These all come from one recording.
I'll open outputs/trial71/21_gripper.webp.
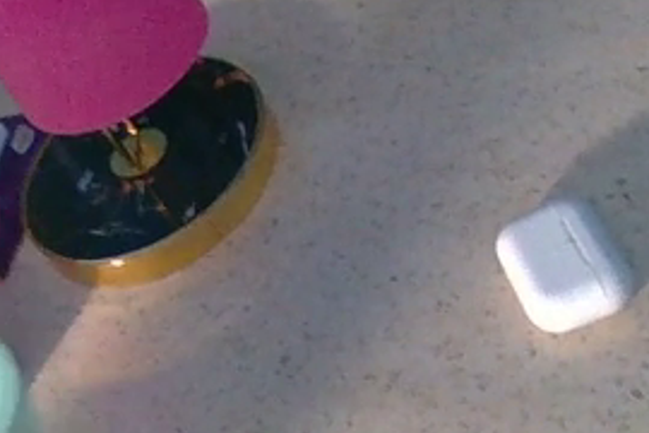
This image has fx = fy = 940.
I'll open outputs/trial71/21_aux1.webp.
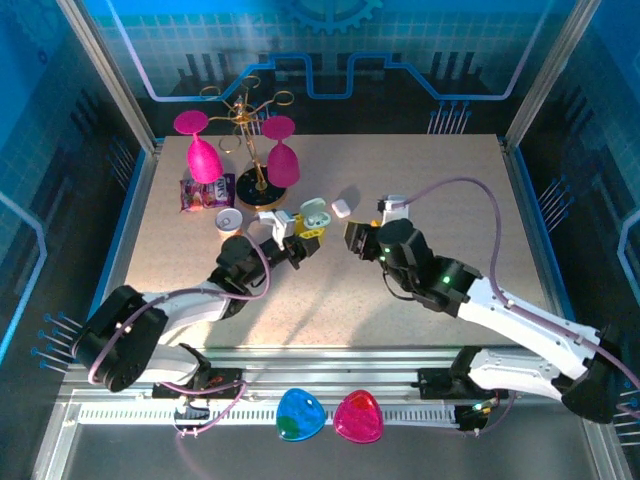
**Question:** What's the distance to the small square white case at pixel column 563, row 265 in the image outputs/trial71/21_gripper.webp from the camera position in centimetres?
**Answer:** approximately 38.3 cm

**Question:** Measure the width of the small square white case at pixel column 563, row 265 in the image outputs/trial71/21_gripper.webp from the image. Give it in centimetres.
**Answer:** approximately 4.3 cm

